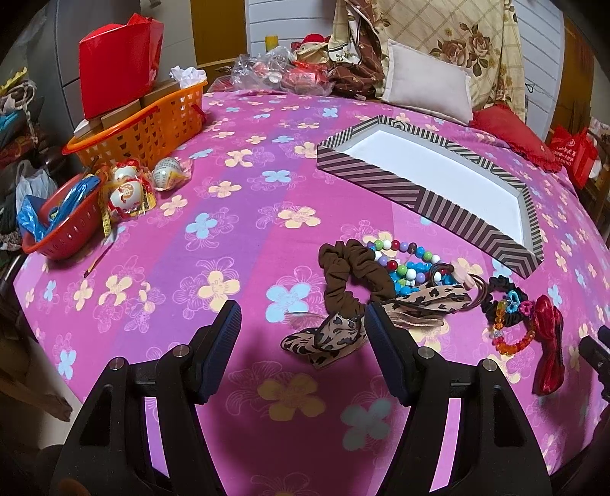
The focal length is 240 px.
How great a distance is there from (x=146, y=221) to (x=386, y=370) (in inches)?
12.05

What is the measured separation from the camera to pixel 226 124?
0.462 meters

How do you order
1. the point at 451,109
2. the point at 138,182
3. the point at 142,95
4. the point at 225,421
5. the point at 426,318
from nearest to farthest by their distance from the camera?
the point at 225,421 → the point at 426,318 → the point at 138,182 → the point at 142,95 → the point at 451,109

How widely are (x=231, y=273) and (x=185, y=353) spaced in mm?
137

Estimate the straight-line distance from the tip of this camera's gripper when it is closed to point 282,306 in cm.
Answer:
5.7

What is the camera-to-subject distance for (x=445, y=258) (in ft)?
0.701

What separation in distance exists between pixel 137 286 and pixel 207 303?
3.44 inches

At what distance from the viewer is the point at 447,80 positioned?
65.3 cm

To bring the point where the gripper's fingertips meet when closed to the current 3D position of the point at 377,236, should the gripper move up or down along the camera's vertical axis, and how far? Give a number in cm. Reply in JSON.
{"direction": "up", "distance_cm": 4.8}

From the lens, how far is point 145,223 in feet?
0.840

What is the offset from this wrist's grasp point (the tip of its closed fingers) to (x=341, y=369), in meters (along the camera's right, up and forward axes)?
(0.028, -0.050, 0.020)

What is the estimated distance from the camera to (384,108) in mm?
561

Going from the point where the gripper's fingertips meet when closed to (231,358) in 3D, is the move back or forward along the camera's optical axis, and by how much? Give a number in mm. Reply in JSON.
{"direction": "forward", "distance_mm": 25}

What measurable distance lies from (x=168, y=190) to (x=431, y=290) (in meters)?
0.348

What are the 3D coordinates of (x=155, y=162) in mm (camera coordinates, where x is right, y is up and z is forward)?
(-270, 162, 352)

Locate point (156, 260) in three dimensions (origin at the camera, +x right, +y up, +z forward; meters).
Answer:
(-0.155, -0.011, 0.216)

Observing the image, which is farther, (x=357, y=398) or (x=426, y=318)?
(x=426, y=318)

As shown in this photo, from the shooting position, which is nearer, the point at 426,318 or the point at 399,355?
the point at 399,355

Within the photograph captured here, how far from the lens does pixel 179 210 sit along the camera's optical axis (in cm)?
26.8

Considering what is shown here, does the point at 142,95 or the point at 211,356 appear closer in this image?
the point at 211,356

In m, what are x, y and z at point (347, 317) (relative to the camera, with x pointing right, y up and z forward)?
(0.034, -0.049, 0.165)

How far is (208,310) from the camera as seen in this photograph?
7.14 inches

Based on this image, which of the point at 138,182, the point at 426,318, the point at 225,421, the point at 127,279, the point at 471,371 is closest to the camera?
the point at 471,371

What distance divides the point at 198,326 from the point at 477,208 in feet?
1.230

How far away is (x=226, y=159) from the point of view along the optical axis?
0.330 meters

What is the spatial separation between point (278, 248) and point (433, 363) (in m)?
0.177

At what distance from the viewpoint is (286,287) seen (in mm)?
197
